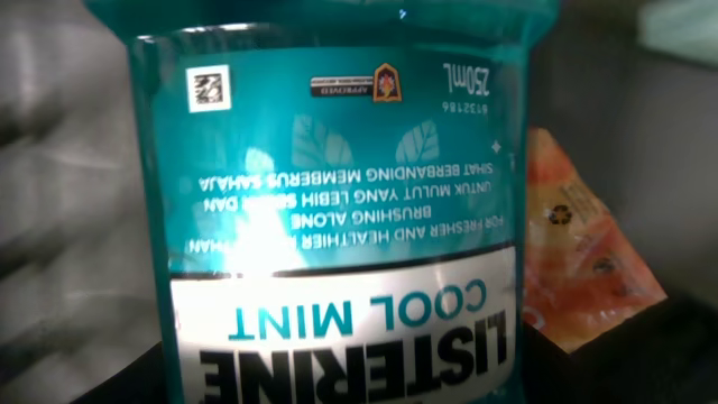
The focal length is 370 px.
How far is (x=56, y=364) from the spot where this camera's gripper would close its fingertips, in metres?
0.09

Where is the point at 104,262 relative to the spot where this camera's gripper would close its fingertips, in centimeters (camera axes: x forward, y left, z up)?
(0.1, 6.8, 1.8)

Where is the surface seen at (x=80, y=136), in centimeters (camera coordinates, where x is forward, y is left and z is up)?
(8.7, 6.8, 1.6)

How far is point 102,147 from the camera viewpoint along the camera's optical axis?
89 millimetres

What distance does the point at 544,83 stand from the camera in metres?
0.10

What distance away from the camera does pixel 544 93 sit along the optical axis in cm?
9.7

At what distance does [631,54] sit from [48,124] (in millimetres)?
147

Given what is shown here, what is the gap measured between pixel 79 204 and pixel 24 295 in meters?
0.03

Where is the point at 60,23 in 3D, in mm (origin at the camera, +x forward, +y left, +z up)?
(81, 67, 40)

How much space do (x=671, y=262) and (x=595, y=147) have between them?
4.6 centimetres

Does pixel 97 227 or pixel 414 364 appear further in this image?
pixel 97 227

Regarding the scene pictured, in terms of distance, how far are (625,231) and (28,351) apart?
0.562 feet

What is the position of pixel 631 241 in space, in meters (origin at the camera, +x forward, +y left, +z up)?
(0.106, -0.079, -0.012)

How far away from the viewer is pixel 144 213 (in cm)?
9.5

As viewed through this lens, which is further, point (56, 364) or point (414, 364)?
point (56, 364)

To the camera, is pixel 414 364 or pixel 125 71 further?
pixel 125 71

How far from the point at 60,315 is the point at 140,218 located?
0.118 feet

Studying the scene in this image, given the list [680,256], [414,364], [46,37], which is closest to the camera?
[414,364]

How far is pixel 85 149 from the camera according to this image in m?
0.09

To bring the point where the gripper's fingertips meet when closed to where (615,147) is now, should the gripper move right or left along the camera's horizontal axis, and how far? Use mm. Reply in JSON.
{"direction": "right", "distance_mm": 70}

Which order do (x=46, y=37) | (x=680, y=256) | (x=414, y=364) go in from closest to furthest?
(x=414, y=364)
(x=46, y=37)
(x=680, y=256)

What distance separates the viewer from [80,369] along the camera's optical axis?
10.2cm

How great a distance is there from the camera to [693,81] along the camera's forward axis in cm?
9.6

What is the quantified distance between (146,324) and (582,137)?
132mm

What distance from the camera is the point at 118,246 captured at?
0.315 ft

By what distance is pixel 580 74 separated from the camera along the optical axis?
0.313 feet
